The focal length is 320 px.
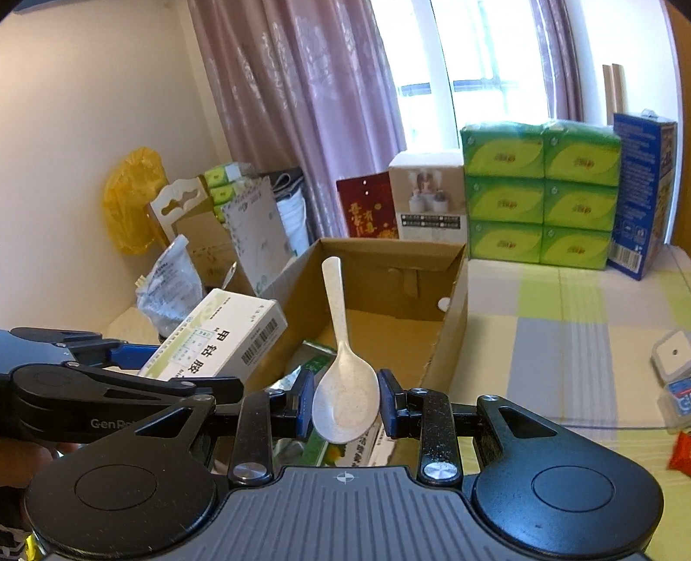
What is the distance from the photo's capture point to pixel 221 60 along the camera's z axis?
4.722 ft

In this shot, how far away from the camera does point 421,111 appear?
4.728 ft

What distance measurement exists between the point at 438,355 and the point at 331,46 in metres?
1.508

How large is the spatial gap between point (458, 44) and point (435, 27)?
136 millimetres

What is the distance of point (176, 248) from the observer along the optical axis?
0.984m

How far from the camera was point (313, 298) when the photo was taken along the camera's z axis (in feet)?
1.519

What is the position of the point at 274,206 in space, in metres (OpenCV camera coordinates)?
(-0.310, -0.326, 1.370)

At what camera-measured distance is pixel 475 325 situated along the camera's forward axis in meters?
0.430

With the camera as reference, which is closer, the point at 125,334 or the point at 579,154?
the point at 579,154

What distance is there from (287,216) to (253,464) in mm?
1479

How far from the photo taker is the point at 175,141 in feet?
5.074

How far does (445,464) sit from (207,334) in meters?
0.190

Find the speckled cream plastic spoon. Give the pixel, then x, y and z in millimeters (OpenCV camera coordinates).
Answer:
(343, 367), at (-1, 39, 143)

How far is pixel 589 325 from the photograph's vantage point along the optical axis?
365 millimetres

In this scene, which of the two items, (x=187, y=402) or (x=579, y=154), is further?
(x=579, y=154)

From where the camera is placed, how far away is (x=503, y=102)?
124.7 cm

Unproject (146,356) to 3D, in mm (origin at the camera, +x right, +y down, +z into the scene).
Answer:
(-147, 54, 203)

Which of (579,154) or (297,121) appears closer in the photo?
(579,154)
